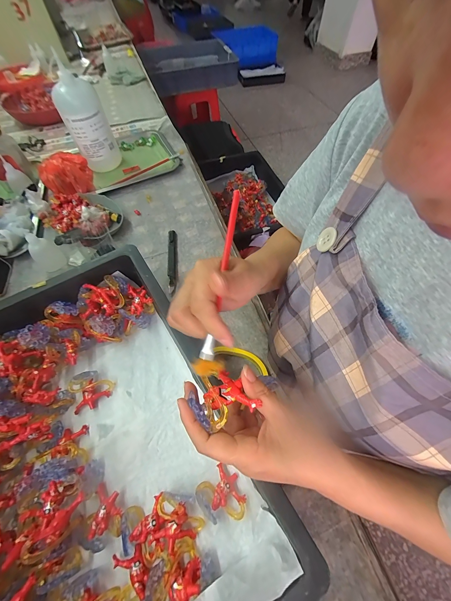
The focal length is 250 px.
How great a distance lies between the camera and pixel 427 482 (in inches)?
8.50

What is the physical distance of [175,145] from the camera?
26.73 inches

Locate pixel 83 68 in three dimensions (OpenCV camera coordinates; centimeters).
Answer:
(-54.3, -88.7, 95.5)

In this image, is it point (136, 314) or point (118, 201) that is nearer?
point (136, 314)

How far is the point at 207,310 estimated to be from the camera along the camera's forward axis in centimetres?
19.1

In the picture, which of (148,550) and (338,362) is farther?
(148,550)

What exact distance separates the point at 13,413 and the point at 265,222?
0.818m

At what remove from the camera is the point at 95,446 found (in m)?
0.329

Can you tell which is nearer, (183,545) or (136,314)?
(183,545)

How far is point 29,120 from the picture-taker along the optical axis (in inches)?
29.52

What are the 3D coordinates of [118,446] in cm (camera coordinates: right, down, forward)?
(-14.2, 19.3, 33.0)

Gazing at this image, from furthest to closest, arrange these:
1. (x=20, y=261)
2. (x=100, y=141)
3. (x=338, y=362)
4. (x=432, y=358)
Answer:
(x=100, y=141), (x=20, y=261), (x=338, y=362), (x=432, y=358)

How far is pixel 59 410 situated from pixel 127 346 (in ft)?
0.399

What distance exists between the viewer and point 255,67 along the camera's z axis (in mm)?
2177

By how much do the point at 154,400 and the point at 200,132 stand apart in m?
1.159

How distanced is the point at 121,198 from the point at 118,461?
529 millimetres

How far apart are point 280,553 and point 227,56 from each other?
1965 mm

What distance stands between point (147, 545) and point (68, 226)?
528 mm

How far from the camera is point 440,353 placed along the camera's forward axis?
0.161 metres

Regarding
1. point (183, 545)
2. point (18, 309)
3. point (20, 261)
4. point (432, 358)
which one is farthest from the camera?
point (20, 261)

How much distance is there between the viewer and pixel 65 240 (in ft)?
1.470

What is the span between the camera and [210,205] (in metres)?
0.583

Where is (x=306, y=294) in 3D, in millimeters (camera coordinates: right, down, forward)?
(87, -7, 268)
